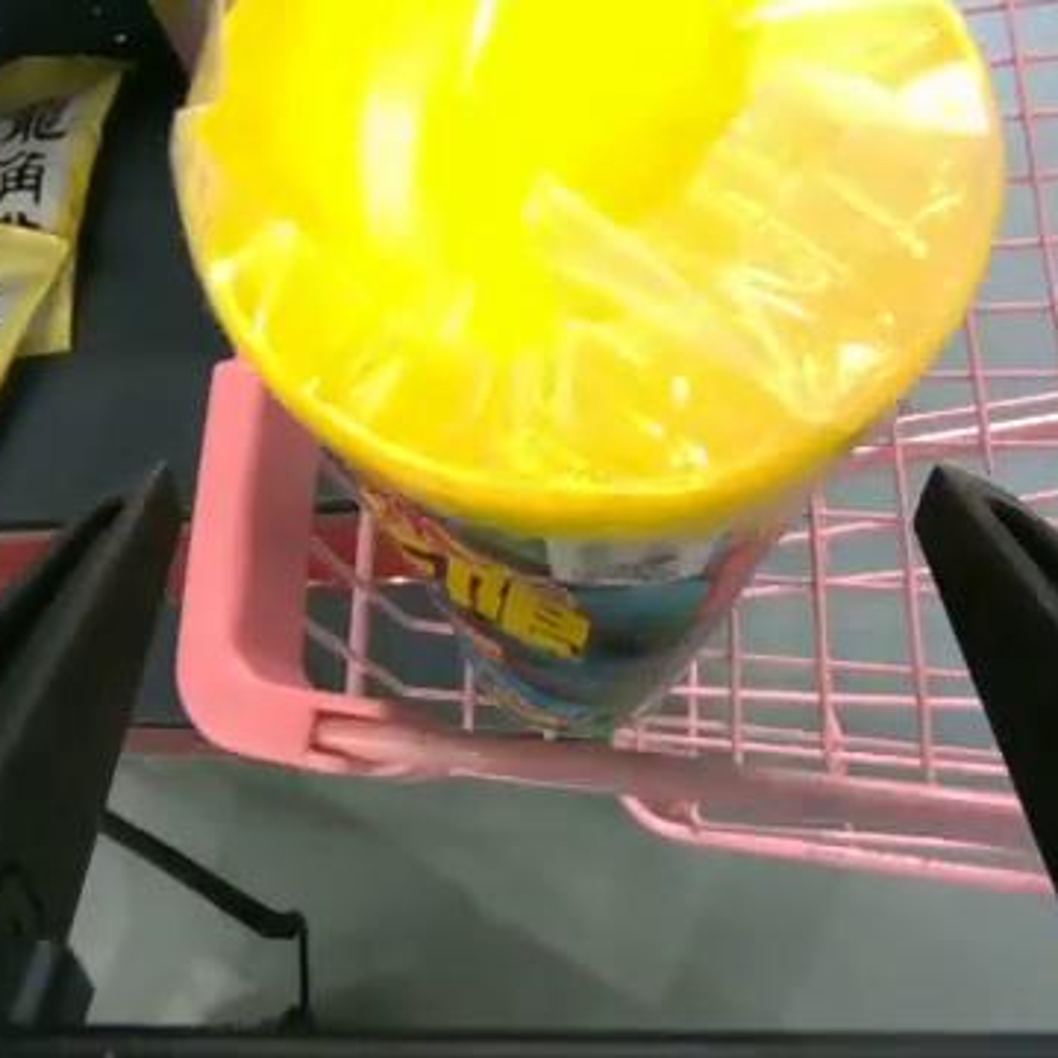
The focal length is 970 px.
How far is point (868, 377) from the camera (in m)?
0.07
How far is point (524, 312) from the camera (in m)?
0.07
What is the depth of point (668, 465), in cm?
7.0
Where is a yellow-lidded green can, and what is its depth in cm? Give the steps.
Location: (592, 295)
Opposite edges: (254, 365), (924, 365)
Apparent size = 924 - 254 = 670 px
Actual size ≈ 5.0 cm
Distance = focal length * actual size / apparent size = 970 * 5.0 / 670 = 7.2 cm
